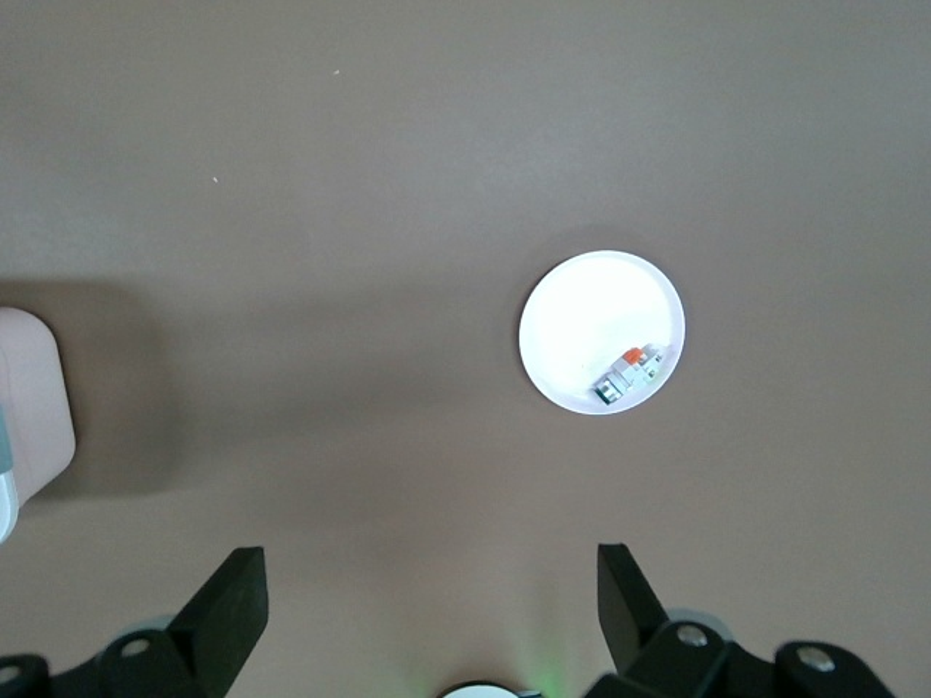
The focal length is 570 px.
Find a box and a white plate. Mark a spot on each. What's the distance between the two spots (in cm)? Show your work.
Box: at (29, 407), depth ≈ 55.0 cm
White plate: at (601, 332), depth ≈ 63.3 cm
Gap in the image plane ≈ 58.7 cm
Depth gap = 63.3 - 55.0 = 8.3 cm
Straight-line distance = sqrt(gap in the image plane^2 + depth gap^2) = sqrt(58.7^2 + 8.3^2) = 59.3 cm
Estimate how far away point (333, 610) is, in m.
0.709
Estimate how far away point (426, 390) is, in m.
0.647
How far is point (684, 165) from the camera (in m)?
0.600
